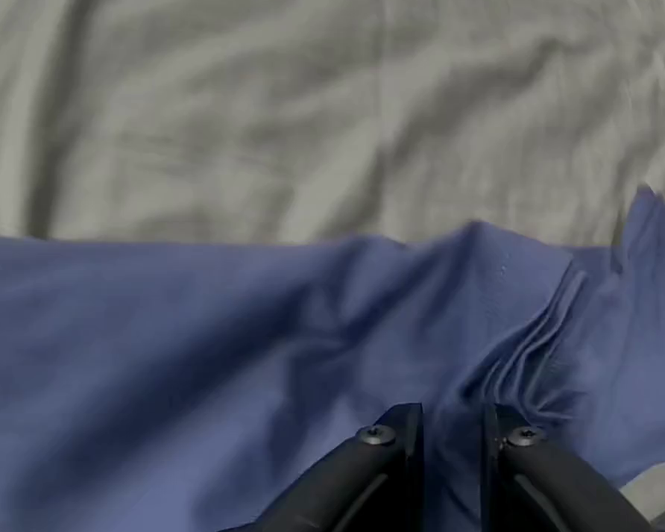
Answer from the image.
i need the depth for point (x=177, y=3)
Measure in millimetres. Answer in JSON. -> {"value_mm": 159}
how far away is point (x=262, y=254) from the camera in this shot
Measure in millimetres. Answer in JSON. -> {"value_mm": 147}
Give me the depth of point (x=152, y=530). Measure in millimetres. Answer in JSON. -> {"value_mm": 116}
Guess how far point (x=256, y=133) is from the lens. Measure in millimetres. Answer in JSON. -> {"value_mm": 159}
What depth does the camera see point (x=550, y=239) at (millimetres)? Answer in JSON. -> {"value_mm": 188}
Estimate the distance from the camera to point (x=315, y=72). Measure in millimetres. Answer in JSON. -> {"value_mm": 171}
What depth does the camera see point (x=440, y=53) at (millimetres)? Answer in JSON. -> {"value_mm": 192}
